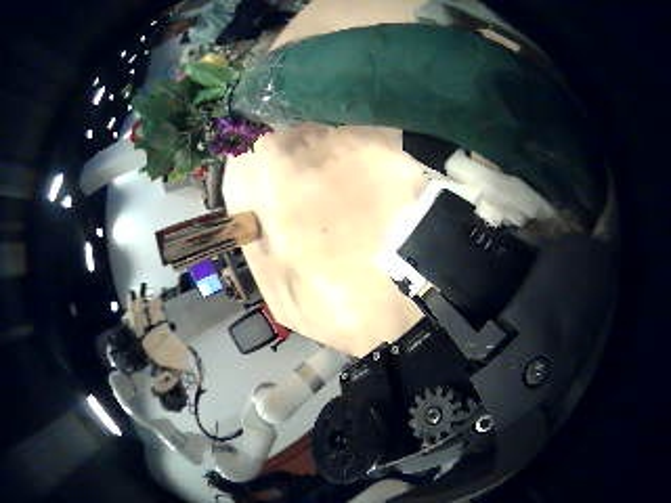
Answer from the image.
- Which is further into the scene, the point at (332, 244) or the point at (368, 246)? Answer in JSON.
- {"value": "point at (332, 244)"}
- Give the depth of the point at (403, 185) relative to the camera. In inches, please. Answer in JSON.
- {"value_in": 6.4}
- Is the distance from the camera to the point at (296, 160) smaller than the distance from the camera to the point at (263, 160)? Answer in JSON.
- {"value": true}
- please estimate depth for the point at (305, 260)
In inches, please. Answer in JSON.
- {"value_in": 14.1}
